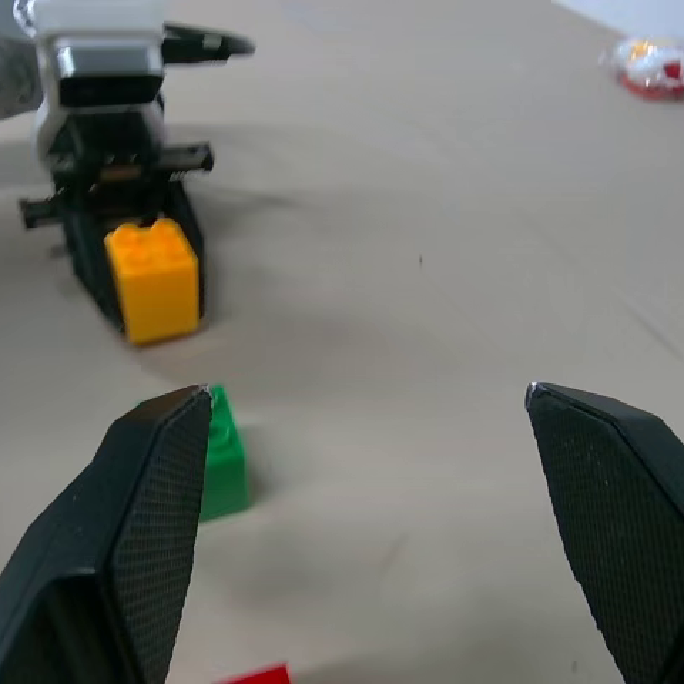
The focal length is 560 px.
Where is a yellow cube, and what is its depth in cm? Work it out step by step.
Location: (154, 260)
Edge pixels: (145, 228), (171, 336)
Apparent span = √((171 - 145)² + (336 - 228)²) = 111 px
Physical span ≈ 4.7 cm
Distance = focal length × physical span / apparent span = 560 × 4.7 / 111 = 23.7 cm
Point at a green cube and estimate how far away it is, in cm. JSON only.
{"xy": [227, 495], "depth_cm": 18.7}
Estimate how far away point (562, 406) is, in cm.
9.0
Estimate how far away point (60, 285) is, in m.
0.27
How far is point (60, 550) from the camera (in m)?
0.06
